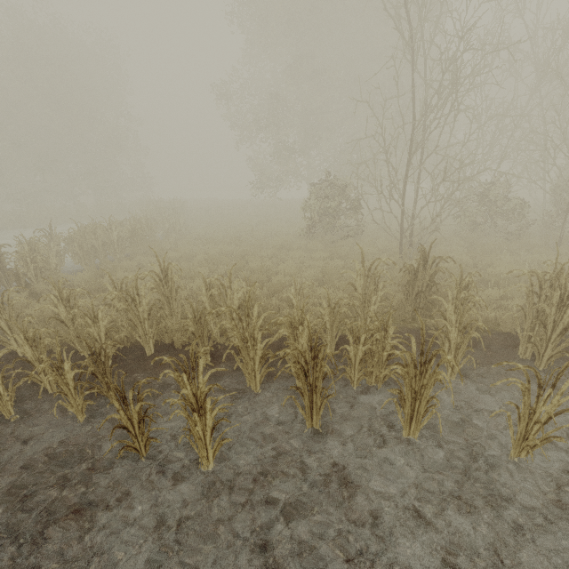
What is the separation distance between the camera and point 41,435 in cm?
429

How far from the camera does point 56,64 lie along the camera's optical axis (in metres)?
23.1

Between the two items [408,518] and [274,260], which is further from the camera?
[274,260]

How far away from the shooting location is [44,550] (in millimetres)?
2965

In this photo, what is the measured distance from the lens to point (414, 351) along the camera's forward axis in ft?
11.7

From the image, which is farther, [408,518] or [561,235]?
[561,235]

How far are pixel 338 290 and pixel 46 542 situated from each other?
265 inches

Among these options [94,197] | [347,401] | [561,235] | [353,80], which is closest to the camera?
[347,401]

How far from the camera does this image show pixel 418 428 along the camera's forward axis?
12.5ft

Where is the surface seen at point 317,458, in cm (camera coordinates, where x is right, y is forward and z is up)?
(44, 377, -230)

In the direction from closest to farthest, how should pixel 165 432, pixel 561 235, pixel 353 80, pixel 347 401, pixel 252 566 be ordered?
pixel 252 566
pixel 165 432
pixel 347 401
pixel 561 235
pixel 353 80

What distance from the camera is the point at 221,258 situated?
420 inches

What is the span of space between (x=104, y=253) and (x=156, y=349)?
326 inches

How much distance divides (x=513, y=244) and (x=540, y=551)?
411 inches

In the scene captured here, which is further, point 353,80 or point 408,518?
point 353,80

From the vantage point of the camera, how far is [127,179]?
112ft

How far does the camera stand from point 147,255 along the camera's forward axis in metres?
12.0

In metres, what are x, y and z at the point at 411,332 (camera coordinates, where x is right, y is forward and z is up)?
(2.84, 6.38, -1.07)

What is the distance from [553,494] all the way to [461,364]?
1.84 metres

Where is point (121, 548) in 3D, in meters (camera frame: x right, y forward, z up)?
(-1.69, 2.95, -2.74)

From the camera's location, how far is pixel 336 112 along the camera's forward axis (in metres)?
24.1

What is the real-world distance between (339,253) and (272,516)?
8652mm
